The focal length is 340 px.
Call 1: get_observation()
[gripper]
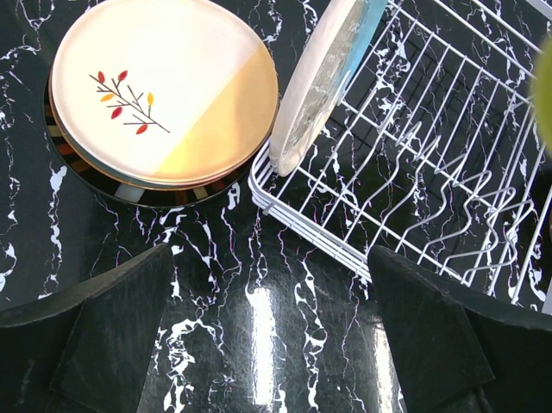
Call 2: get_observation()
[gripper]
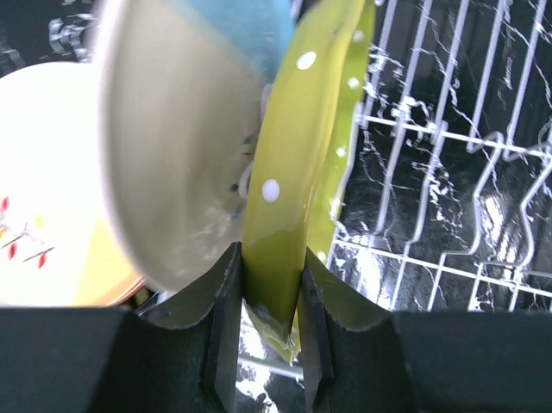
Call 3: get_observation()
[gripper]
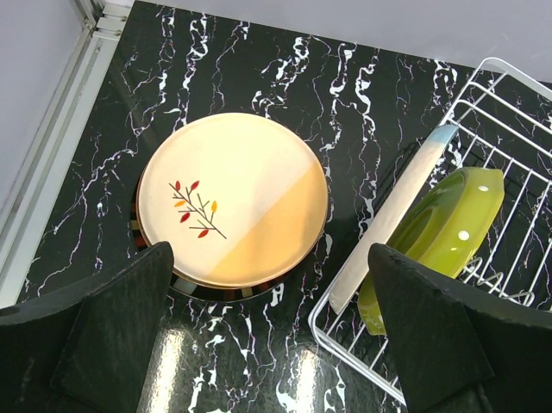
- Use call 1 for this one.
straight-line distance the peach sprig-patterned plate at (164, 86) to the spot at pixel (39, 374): 30.7 centimetres
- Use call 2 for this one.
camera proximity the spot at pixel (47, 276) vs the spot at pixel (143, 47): the spot at pixel (143, 47)
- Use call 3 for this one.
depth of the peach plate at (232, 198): 37.7 centimetres
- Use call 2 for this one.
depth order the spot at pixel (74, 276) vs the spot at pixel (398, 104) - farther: the spot at pixel (398, 104)
